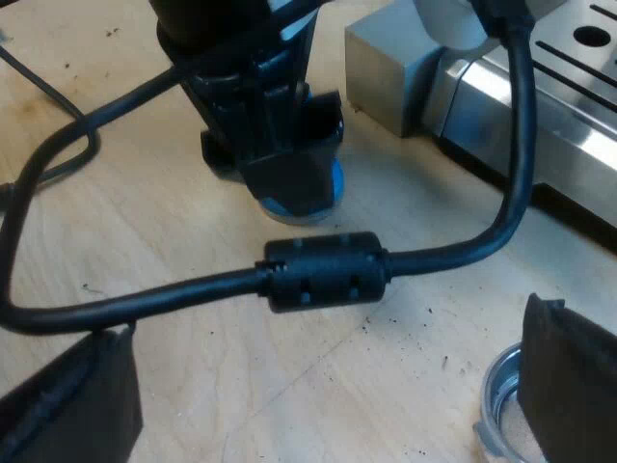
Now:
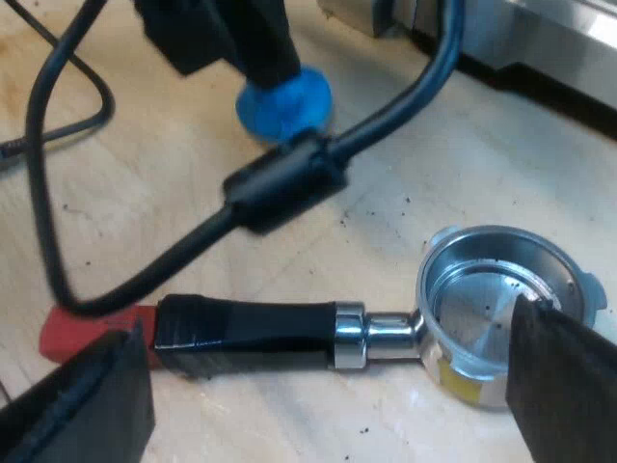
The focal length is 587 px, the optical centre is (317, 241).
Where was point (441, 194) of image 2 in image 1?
[463, 307]
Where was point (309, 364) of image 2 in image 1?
out of view
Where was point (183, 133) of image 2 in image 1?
[208, 216]
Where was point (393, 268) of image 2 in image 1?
[415, 383]
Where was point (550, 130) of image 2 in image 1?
[571, 252]
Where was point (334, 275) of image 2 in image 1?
[354, 384]
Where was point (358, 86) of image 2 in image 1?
[383, 185]
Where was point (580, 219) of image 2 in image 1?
hidden
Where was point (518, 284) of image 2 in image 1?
hidden
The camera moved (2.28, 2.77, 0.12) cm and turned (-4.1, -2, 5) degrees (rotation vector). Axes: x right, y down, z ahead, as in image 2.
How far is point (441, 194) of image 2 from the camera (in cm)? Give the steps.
Match in image 1: (463, 307)
Lens distortion: small
Corrected for the turn = (463, 307) rotated by (4.1, 2, -5) degrees = (488, 251)
Parallax in y = 251 - 194 = 57 px
Pixels from centre = 251 - 241 = 10 px
Depth = (focal length * move down - pixels from centre * move ahead) / parallax = (587 * 2.77 - 10 * 0.12) / 57 = (1625.99 - 1.2) / 57 = 1624.79 / 57 = 28.5 cm
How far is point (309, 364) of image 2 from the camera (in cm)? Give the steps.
Match in image 1: out of view, so can't triangulate
Depth by eye ~ 23.4 cm
